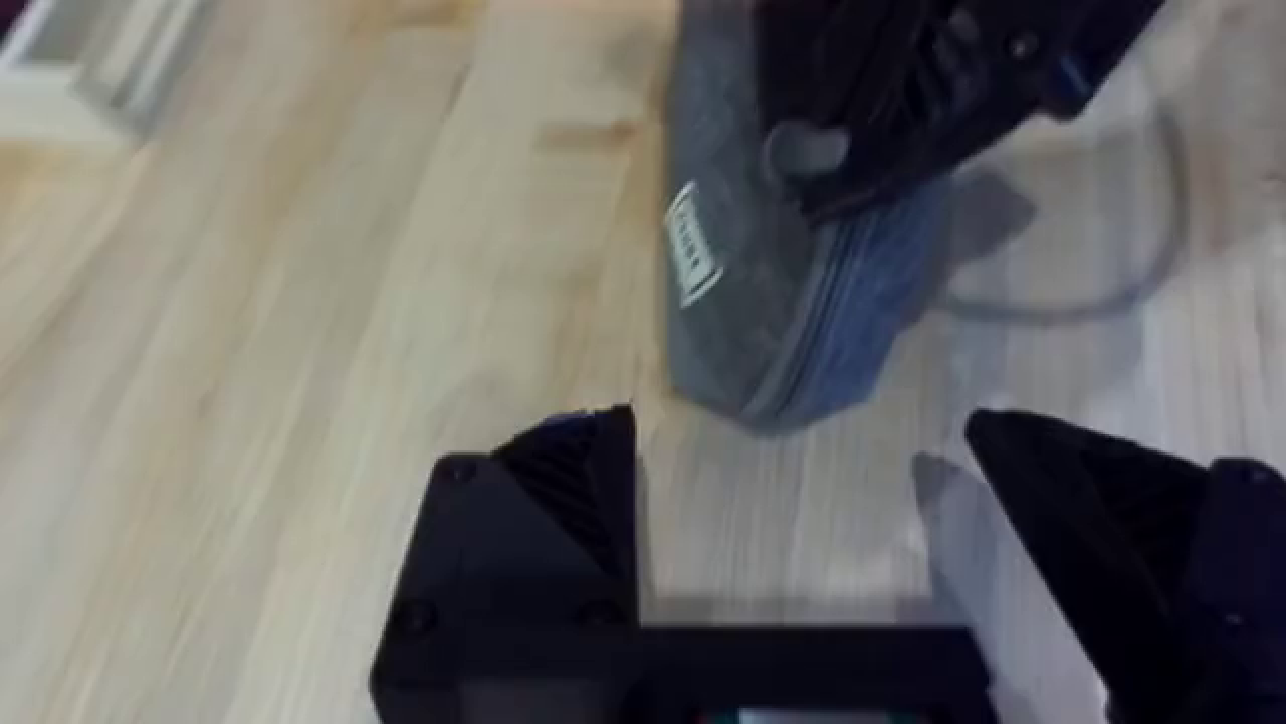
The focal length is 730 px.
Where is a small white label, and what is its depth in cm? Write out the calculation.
Pixel: (698, 272)
Edge pixels: (683, 188), (703, 295)
Size in pixels = √((703 − 683)² + (295 − 188)²) = 109 px
Actual size ≈ 3.8 cm
Depth = focal length × actual size / size in pixels = 730 × 3.8 / 109 = 25.4 cm
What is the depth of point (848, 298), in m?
0.211
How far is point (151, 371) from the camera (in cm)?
30.5
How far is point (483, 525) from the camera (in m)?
0.144
